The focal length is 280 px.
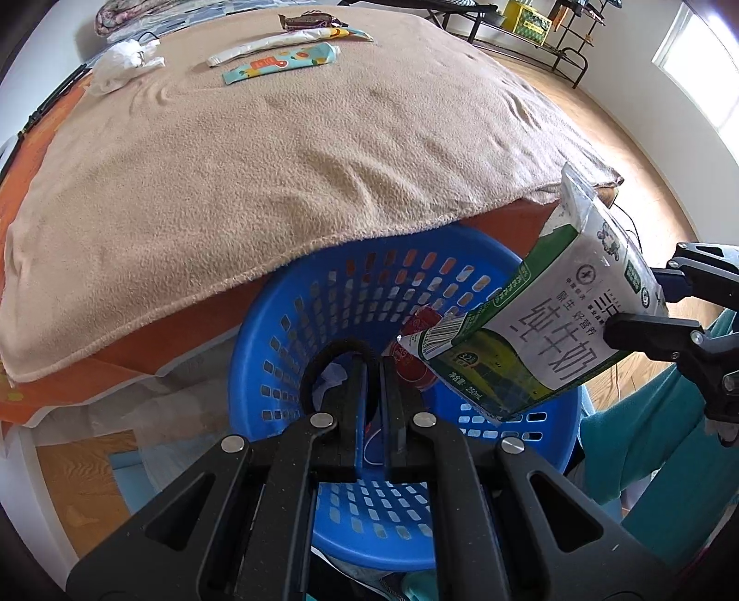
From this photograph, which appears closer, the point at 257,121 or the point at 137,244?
the point at 137,244

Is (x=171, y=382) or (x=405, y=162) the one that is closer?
(x=405, y=162)

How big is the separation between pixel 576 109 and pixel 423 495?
2246 millimetres

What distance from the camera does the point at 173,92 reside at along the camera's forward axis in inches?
6.18

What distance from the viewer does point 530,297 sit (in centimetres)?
10.7

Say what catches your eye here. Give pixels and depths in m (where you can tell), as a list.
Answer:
- basket [286, 323]: 0.203 m
- red wrapper [414, 373]
- carton [554, 323]

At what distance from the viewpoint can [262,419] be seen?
0.16 meters

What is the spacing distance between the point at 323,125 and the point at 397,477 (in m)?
0.18

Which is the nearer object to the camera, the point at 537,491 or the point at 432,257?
the point at 537,491

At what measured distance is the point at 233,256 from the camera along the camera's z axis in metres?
0.11

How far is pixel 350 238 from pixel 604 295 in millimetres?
111

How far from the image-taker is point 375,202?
0.14 meters

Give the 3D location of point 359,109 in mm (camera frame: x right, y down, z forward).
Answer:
(-8, -128, 171)

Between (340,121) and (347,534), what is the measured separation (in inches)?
10.36

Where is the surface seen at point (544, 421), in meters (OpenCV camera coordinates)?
(0.144, 0.108, 0.187)

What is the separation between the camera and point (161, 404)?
320 mm

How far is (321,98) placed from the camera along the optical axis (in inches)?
6.62

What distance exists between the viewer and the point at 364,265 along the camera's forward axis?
0.24 metres
